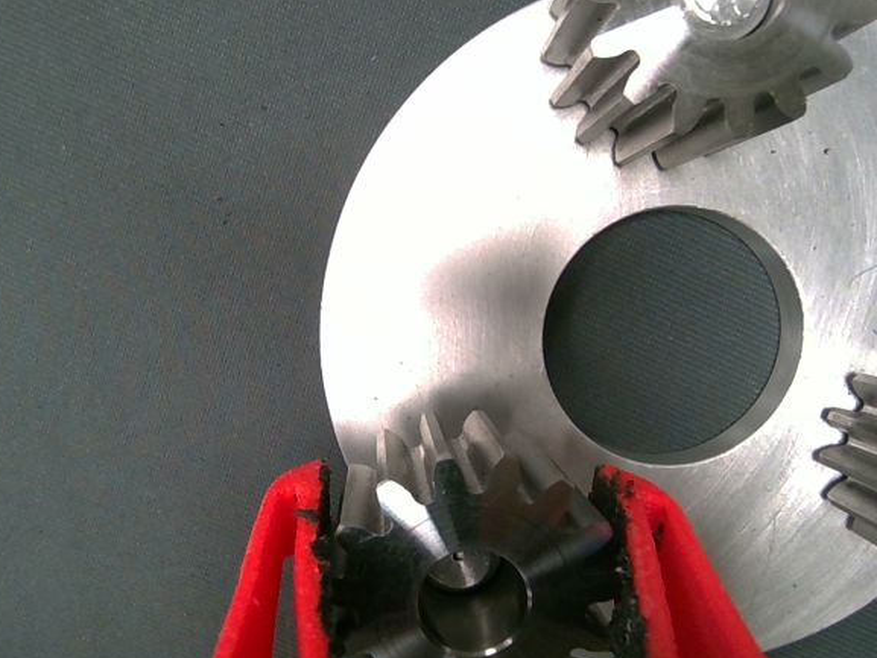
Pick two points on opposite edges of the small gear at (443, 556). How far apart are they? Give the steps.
Actual size ~ 3.5 cm
Endpoints: (342, 558), (608, 553)
Apparent size = sqrt((608 - 342)**2 + (558 - 553)**2) = 266 px
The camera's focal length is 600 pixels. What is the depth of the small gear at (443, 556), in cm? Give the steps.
Depth = focal length * actual size / apparent size = 600 * 3.5 / 266 = 7.9 cm
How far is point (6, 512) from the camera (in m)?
0.137
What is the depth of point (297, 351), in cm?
13.1
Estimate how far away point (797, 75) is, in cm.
9.1
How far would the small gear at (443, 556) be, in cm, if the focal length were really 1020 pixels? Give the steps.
Depth = focal length * actual size / apparent size = 1020 * 3.5 / 266 = 13.4 cm
